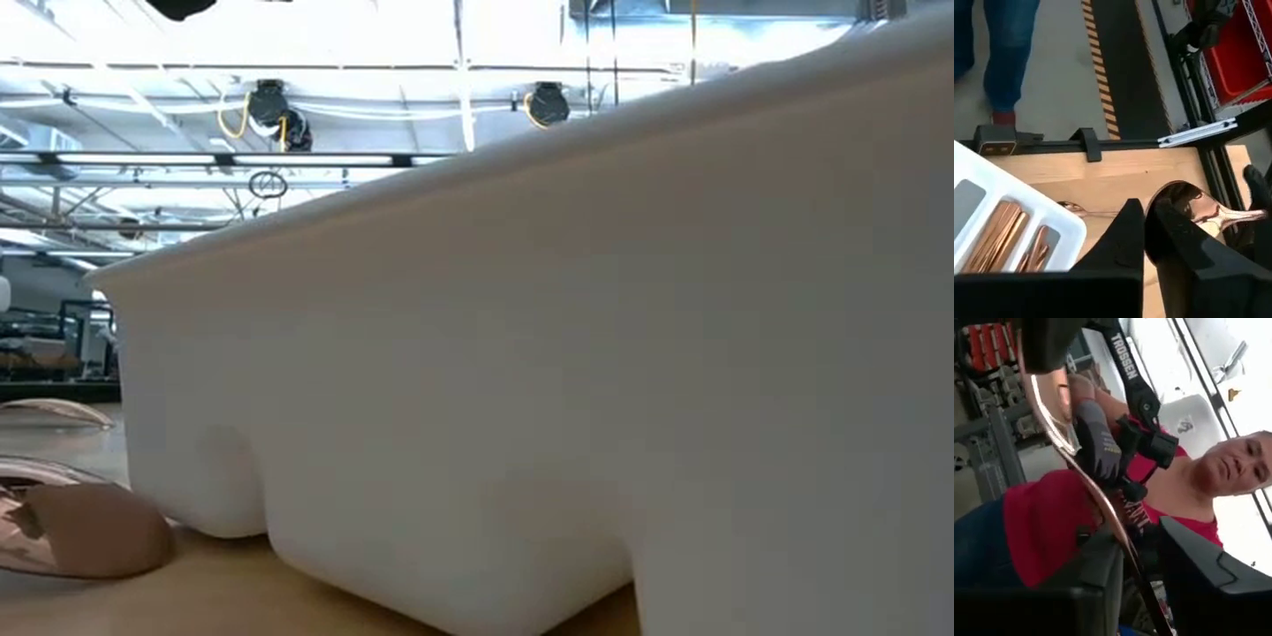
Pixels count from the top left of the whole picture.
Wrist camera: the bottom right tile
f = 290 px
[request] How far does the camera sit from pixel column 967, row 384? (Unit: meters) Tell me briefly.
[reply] Maybe 3.04 meters.
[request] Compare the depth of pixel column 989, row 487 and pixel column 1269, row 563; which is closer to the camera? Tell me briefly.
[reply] That's pixel column 989, row 487.
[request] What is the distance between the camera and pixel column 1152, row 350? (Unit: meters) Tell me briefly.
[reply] It's 4.08 meters away.
